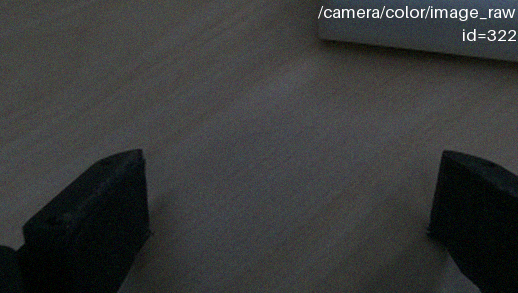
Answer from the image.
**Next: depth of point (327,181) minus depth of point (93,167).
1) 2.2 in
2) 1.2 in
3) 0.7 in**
2) 1.2 in

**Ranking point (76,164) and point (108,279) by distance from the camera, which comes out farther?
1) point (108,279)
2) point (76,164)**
2) point (76,164)

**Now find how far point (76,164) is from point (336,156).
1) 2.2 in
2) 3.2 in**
2) 3.2 in

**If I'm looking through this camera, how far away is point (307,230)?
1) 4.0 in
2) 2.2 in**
1) 4.0 in

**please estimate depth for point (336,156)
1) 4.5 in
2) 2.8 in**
1) 4.5 in

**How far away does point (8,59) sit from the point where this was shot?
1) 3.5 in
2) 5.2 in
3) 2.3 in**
2) 5.2 in

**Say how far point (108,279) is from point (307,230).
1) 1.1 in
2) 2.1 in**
2) 2.1 in

